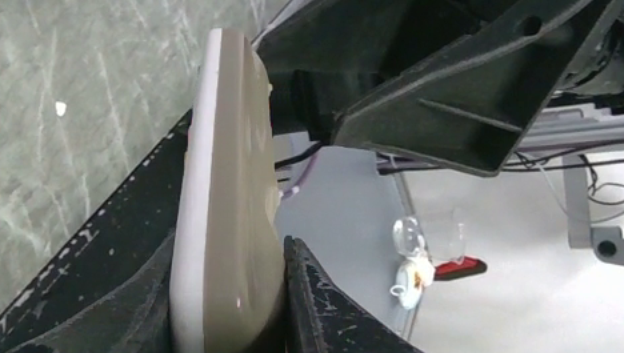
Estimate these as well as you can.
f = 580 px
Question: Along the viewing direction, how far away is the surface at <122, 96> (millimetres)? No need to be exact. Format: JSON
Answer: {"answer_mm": 432}

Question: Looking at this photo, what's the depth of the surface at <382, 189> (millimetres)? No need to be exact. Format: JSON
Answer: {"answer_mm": 897}

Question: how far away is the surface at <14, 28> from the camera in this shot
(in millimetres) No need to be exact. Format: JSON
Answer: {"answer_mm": 352}

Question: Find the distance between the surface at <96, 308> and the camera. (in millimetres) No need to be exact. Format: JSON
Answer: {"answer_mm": 92}

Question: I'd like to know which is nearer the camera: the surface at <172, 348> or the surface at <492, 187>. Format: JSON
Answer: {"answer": "surface at <172, 348>"}

